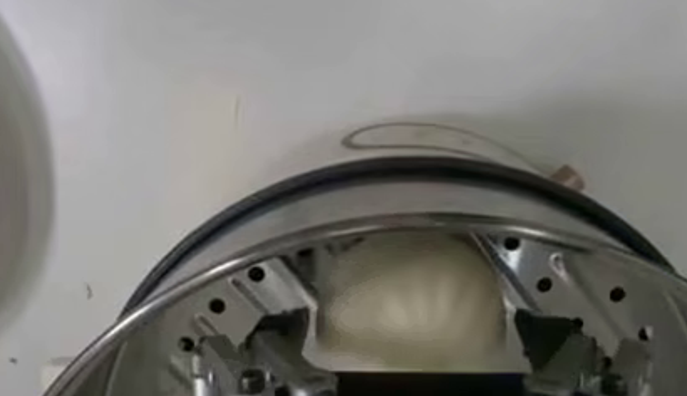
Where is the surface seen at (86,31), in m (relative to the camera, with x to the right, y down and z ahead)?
(-0.159, -0.103, 0.356)

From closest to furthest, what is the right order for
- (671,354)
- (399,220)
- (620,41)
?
(399,220)
(671,354)
(620,41)

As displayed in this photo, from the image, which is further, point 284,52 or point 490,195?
point 284,52

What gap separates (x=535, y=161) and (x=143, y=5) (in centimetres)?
27.2

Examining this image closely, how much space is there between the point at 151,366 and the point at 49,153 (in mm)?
189

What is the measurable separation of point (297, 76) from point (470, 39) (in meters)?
0.11

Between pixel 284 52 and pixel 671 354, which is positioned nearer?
pixel 671 354

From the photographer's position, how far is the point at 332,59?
357 mm

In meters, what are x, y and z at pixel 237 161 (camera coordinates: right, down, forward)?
(-0.070, -0.024, 0.377)

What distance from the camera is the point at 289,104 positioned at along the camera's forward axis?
14.41 inches

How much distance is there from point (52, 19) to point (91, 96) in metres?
0.05

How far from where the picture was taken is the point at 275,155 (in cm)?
37.5

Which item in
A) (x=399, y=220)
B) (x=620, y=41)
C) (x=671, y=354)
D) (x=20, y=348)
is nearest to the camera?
(x=399, y=220)

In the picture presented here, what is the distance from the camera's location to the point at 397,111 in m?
0.36

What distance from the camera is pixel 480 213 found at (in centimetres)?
18.0

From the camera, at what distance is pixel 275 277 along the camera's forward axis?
25.6 cm

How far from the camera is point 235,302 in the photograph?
0.26 metres

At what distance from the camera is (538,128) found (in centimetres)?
36.6

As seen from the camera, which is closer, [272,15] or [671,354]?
[671,354]

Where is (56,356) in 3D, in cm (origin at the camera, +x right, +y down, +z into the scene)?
(-20.8, 11.5, 42.1)

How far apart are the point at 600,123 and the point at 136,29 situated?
30.7cm

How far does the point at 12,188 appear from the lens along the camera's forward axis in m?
0.38

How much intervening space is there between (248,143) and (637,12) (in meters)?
0.27
